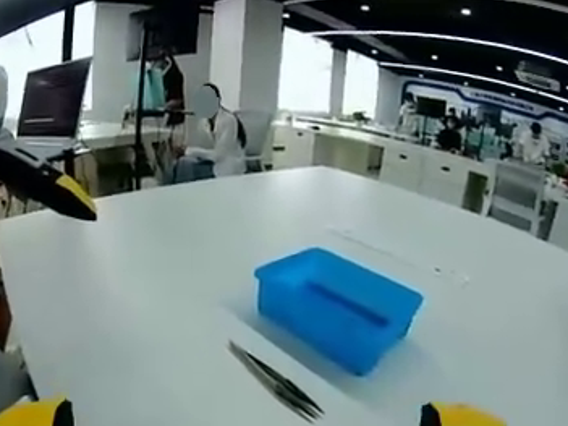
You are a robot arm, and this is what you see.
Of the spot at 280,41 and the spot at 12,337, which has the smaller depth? spot at 12,337
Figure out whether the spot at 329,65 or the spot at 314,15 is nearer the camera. spot at 314,15
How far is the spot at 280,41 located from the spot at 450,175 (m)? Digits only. 3.07
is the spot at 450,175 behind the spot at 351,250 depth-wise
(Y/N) Y
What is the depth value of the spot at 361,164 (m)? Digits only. 3.71
